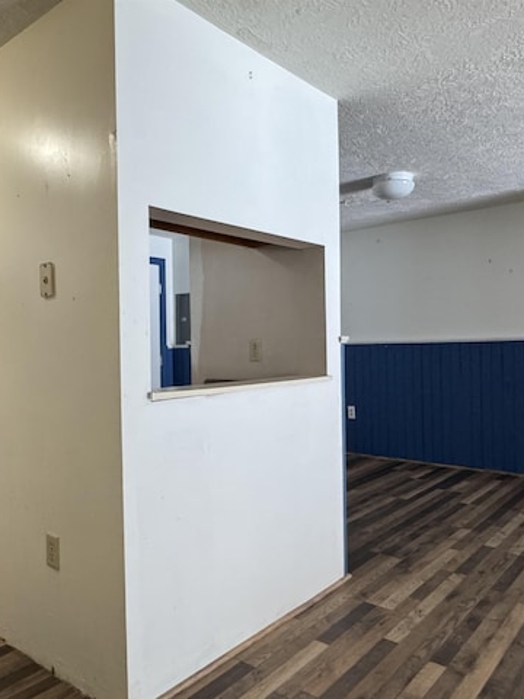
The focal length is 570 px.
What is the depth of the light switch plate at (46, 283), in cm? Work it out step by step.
Edge pixels: (46, 261), (47, 300)
Actual size ≈ 12.8 cm
Size in the image = √((47 - 46)² + (300 - 261)²) = 39 px
Depth = focal length × actual size / size in the image = 570 × 12.8 / 39 = 187.1 cm
